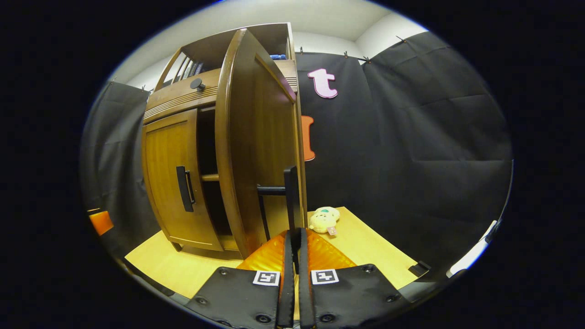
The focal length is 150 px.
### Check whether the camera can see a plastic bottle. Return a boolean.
false

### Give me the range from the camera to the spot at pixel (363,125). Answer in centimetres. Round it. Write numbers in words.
ninety-five centimetres

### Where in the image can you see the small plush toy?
(323,220)

